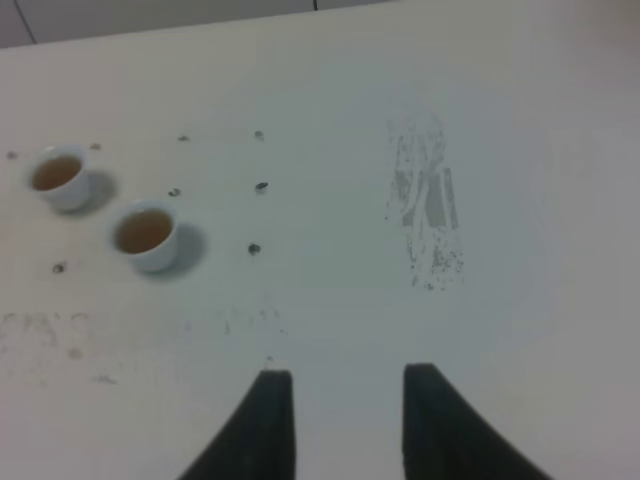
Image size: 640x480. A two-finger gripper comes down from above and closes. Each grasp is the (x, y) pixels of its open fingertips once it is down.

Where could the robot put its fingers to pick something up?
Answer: [[104, 271], [198, 224]]

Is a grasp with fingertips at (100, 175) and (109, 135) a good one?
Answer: No

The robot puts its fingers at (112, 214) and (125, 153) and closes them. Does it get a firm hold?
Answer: No

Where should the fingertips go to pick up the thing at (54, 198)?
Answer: [[24, 211], [108, 167]]

